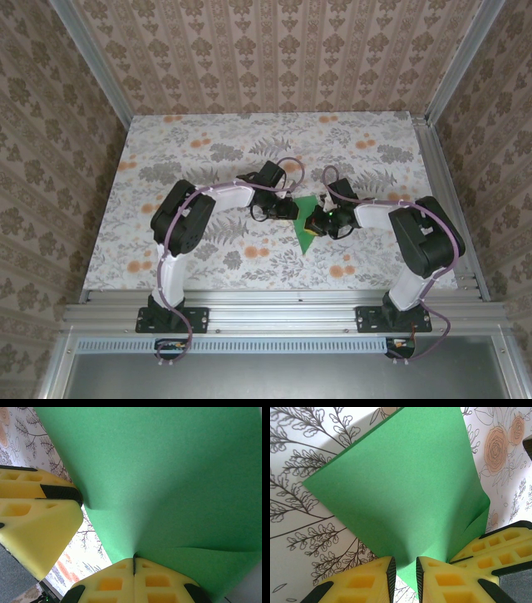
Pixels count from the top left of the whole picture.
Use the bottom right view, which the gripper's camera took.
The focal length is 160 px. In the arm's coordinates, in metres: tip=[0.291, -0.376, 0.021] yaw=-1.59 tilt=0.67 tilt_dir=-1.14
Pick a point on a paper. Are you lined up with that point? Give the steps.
Paper: pixel (405, 484)
Spot straight below the gripper: (402, 560)
Offset right in the picture: about 0.002 m
Offset up in the picture: about 0.046 m
Picture right, in the arm's axes = (cos(yaw), sin(yaw)) = (cos(-1.59), sin(-1.59)) = (-0.019, -1.000)
Picture up, in the arm's axes = (-sin(yaw), cos(yaw)) = (1.000, -0.019)
Move = offset right * picture right + offset up * picture up = 0.002 * (-0.019, -1.000) + 0.046 * (1.000, -0.019) = (0.046, -0.003) m
Target = tip + move = (0.291, -0.376) + (0.046, -0.003) = (0.337, -0.379) m
Distance to move = sqrt(0.046^2 + (-0.003)^2) = 0.046 m
Lined up (within 0.02 m)? 0.046 >= 0.02, so no
